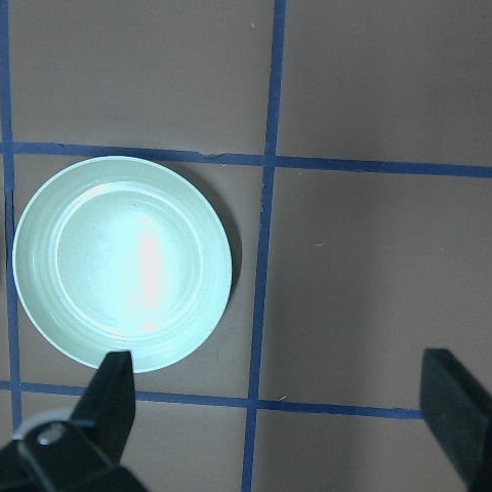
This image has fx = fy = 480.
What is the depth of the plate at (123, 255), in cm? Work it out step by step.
Physical size ≈ 19.4 cm
Edge pixels: (14, 250), (231, 275)
Apparent size = √((231 - 14)² + (275 - 250)²) = 218 px
Depth = focal length × physical size / apparent size = 480 × 19.4 / 218 = 42.7 cm
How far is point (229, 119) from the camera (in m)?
0.420
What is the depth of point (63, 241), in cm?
43.9
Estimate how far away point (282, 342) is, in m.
0.459
